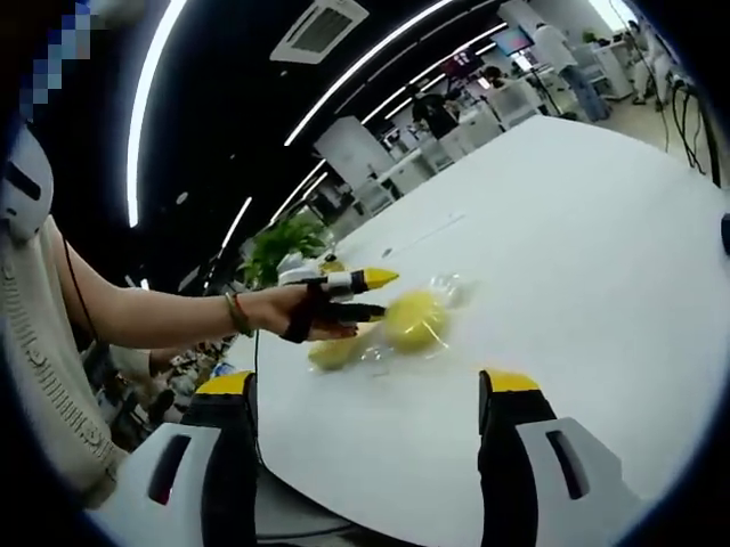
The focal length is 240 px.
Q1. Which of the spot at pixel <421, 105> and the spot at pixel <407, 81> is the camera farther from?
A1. spot at pixel <407, 81>

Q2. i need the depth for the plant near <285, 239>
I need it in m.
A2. 0.90

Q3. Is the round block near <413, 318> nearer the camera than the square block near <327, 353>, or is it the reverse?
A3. round block

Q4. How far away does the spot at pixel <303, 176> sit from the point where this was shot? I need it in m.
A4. 5.28

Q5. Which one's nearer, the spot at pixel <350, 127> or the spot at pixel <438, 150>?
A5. spot at pixel <438, 150>

